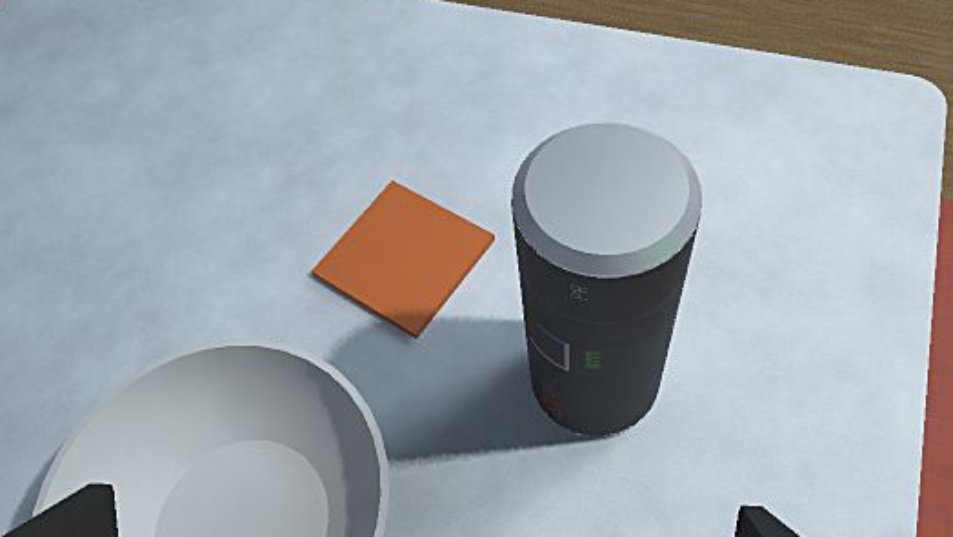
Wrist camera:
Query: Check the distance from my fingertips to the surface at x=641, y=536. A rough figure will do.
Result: around 201 mm
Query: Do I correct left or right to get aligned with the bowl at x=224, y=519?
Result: left
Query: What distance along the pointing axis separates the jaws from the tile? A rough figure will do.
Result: around 252 mm
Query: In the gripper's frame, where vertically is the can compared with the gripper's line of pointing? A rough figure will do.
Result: up 14 mm
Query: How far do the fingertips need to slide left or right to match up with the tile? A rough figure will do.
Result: left 25 mm
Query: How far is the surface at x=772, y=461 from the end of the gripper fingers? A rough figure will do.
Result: around 227 mm
